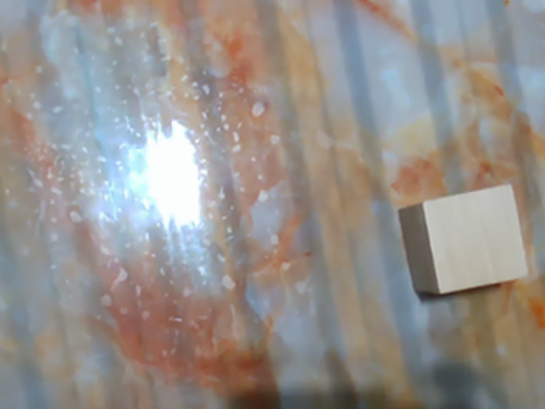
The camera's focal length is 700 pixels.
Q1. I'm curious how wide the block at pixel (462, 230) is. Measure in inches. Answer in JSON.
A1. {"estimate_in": 2.5}

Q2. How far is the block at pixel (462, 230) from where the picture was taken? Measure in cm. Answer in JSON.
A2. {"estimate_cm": 37.5}

